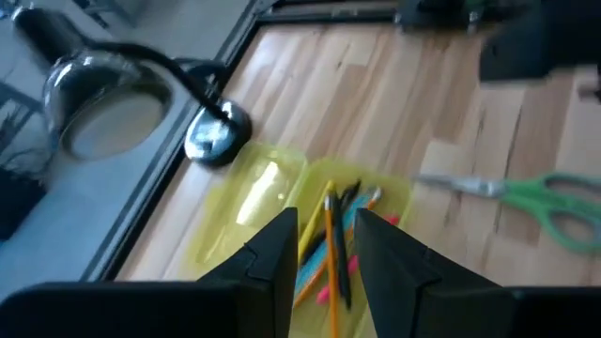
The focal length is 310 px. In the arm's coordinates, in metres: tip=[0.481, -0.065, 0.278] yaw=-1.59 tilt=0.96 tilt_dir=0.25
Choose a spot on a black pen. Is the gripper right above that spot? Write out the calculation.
Black pen: pixel (336, 209)
Going straight down, the gripper lands at: (403, 314)
Gap right in the picture ≈ -0.060 m
Gap up in the picture ≈ 0.126 m
Picture right, in the arm's axes = (cos(yaw), sin(yaw)) = (cos(-1.59), sin(-1.59)) = (-0.019, -1.000)
Picture up, in the arm's axes = (-sin(yaw), cos(yaw)) = (1.000, -0.019)
Move = gap right × picture right + gap up × picture up = -0.060 × (-0.019, -1.000) + 0.126 × (1.000, -0.019) = (0.127, 0.058) m
Goal = tip + move = (0.481, -0.065) + (0.127, 0.058) = (0.608, -0.007) m
Distance to move = √(0.127² + 0.058²) = 0.140 m
Lined up (within 0.02 m)? 0.140 ≥ 0.02, so no
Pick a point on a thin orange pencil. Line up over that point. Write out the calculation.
Thin orange pencil: pixel (332, 283)
Going straight down, the gripper lands at: (403, 314)
Gap right in the picture ≈ -0.074 m
Gap up in the picture ≈ 0.038 m
Picture right, in the arm's axes = (cos(yaw), sin(yaw)) = (cos(-1.59), sin(-1.59)) = (-0.019, -1.000)
Picture up, in the arm's axes = (-sin(yaw), cos(yaw)) = (1.000, -0.019)
Move = gap right × picture right + gap up × picture up = -0.074 × (-0.019, -1.000) + 0.038 × (1.000, -0.019) = (0.039, 0.073) m
Goal = tip + move = (0.481, -0.065) + (0.039, 0.073) = (0.520, 0.008) m
Distance to move = √(0.039² + 0.073²) = 0.083 m
Lined up before the move (within 0.02 m)? 0.083 ≥ 0.02, so no
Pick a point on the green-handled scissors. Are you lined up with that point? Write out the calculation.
Green-handled scissors: pixel (529, 195)
Going straight down, the gripper lands at: (403, 314)
Gap right in the picture ≈ 0.150 m
Gap up in the picture ≈ 0.106 m
Picture right, in the arm's axes = (cos(yaw), sin(yaw)) = (cos(-1.59), sin(-1.59)) = (-0.019, -1.000)
Picture up, in the arm's axes = (-sin(yaw), cos(yaw)) = (1.000, -0.019)
Move = gap right × picture right + gap up × picture up = 0.150 × (-0.019, -1.000) + 0.106 × (1.000, -0.019) = (0.103, -0.152) m
Goal = tip + move = (0.481, -0.065) + (0.103, -0.152) = (0.584, -0.217) m
Distance to move = √(0.103² + (-0.152)²) = 0.184 m
Lined up (within 0.02 m)? 0.184 ≥ 0.02, so no
